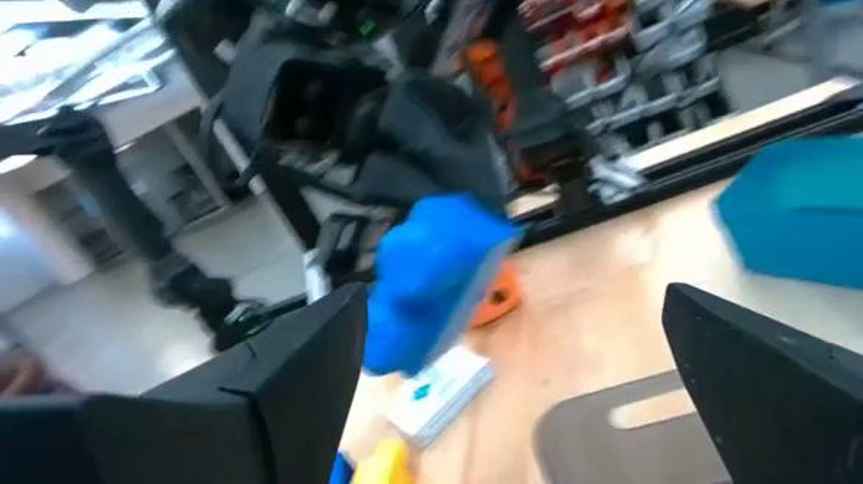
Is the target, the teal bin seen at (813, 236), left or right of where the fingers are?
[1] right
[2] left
1
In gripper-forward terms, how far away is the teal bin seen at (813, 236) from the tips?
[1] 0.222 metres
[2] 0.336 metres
1
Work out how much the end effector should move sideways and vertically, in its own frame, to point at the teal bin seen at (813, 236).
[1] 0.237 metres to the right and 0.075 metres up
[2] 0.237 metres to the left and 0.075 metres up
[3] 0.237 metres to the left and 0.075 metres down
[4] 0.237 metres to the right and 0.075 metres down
4
